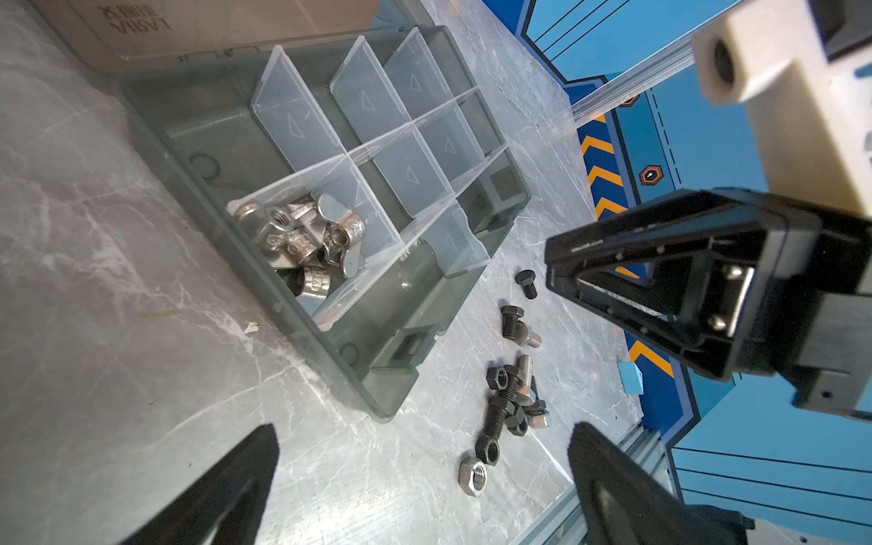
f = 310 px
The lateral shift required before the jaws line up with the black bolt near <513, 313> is 10.2 cm right.
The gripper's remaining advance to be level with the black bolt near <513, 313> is 22.1 cm.
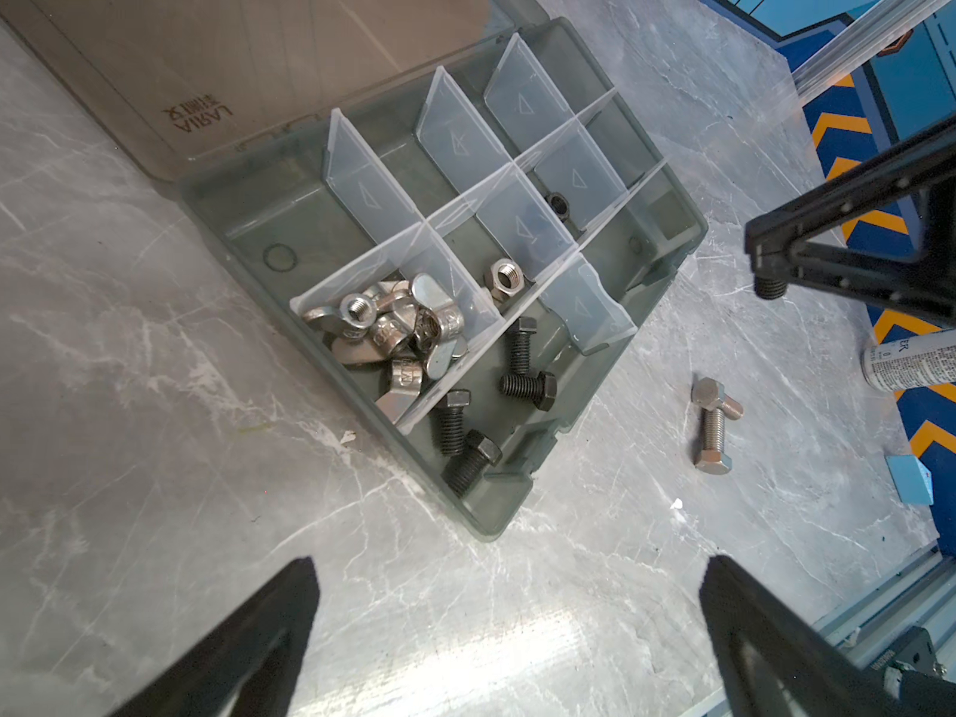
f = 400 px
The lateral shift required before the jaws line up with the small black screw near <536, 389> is 1.8 cm right.
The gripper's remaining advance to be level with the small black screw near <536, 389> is 15.6 cm.
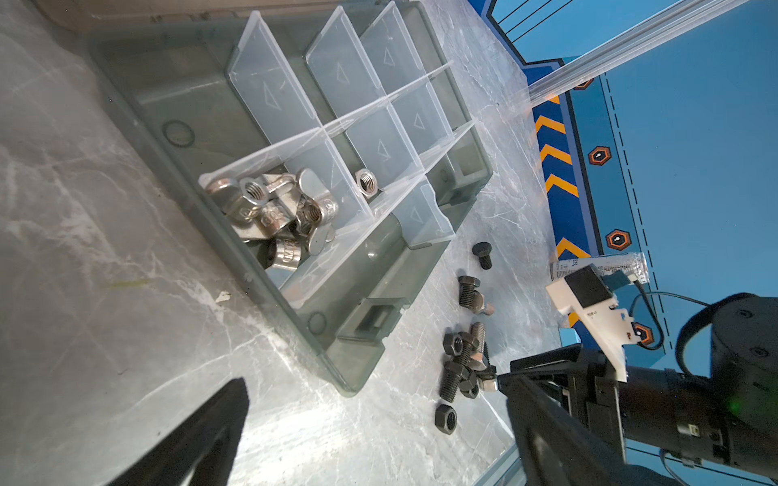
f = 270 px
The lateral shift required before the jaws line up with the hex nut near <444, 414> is 6.5 cm right.
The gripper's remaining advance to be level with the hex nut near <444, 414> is 10.2 cm.
